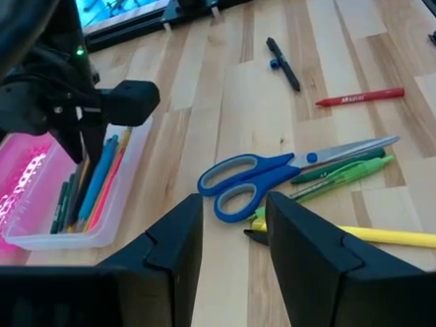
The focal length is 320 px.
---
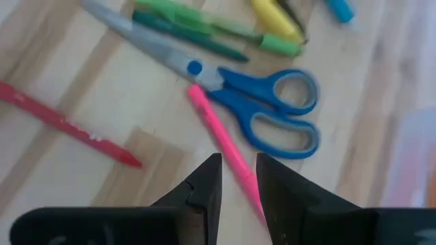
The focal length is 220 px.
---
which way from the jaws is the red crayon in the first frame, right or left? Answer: right
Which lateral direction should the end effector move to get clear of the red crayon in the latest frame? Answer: right
